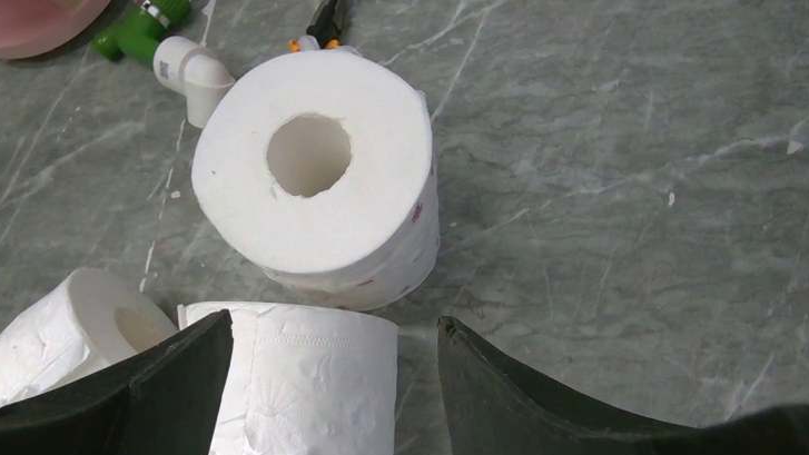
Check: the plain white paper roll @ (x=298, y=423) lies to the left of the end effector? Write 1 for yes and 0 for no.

1

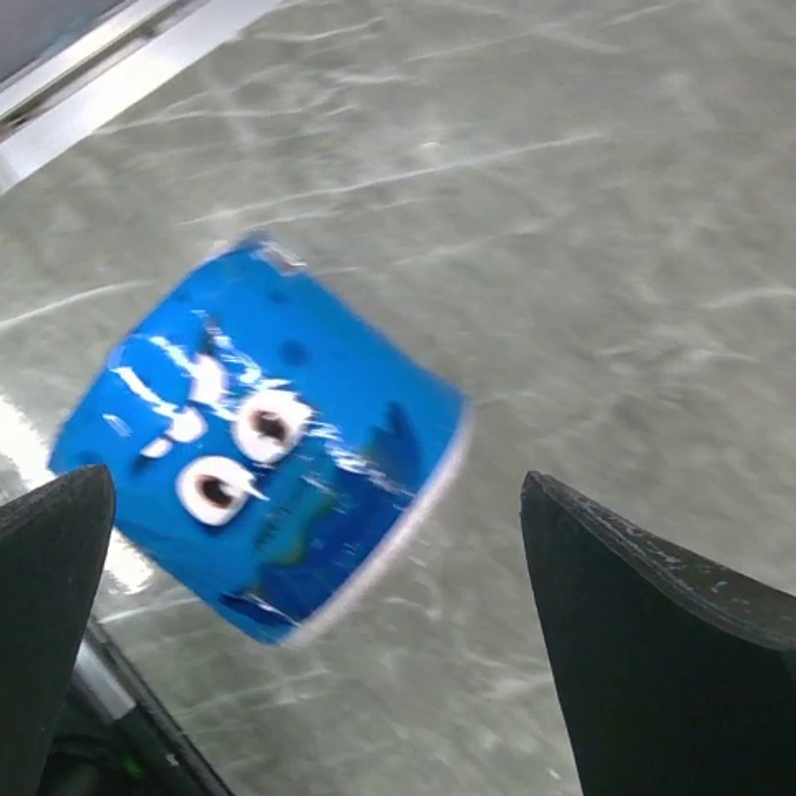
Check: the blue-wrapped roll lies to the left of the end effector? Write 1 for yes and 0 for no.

1

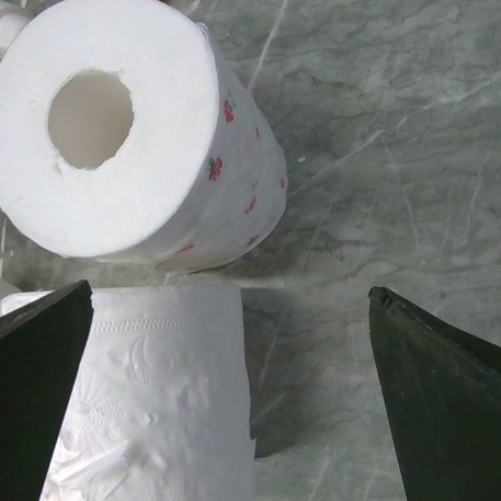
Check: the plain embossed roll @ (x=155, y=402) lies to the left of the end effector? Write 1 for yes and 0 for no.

1

